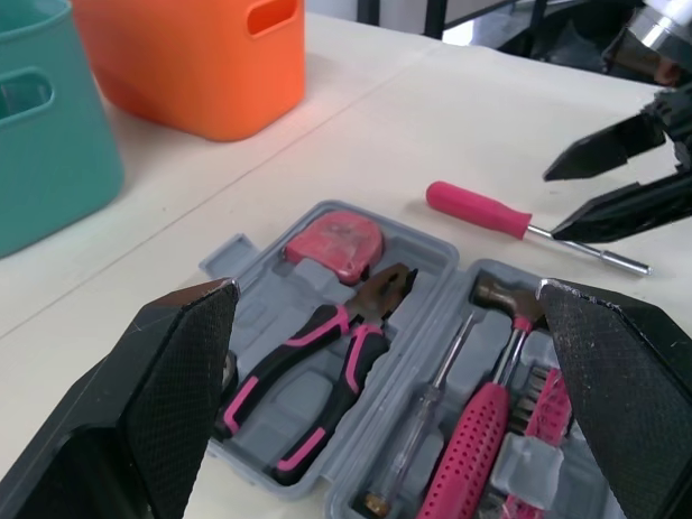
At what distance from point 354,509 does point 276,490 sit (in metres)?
0.036

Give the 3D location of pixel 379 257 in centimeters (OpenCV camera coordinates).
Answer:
(2.4, -0.2, 31.2)

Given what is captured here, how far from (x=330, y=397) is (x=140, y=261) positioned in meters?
0.182

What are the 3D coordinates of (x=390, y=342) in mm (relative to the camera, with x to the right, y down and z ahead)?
(27, 50, 268)

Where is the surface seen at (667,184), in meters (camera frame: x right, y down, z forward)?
(0.173, -0.040, 0.233)

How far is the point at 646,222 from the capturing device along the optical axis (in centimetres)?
24.9

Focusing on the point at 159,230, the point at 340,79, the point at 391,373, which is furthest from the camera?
the point at 340,79

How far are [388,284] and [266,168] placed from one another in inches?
7.51

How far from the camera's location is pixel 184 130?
456 mm

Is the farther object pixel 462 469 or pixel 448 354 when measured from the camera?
pixel 448 354

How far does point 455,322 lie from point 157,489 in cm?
22.4

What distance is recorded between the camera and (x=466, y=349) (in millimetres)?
253

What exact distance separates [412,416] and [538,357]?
0.271 ft

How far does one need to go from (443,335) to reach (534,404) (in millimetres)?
59

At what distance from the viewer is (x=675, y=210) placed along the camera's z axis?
23.7cm

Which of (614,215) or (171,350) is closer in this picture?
(171,350)

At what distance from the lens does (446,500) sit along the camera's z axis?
195mm

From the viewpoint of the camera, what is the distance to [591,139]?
0.971 feet

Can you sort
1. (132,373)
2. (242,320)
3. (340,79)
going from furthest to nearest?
(340,79) > (242,320) > (132,373)

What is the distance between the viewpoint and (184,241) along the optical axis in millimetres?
341

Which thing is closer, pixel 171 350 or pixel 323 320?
pixel 171 350

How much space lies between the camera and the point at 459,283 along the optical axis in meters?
0.286

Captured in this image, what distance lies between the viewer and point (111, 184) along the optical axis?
0.370m
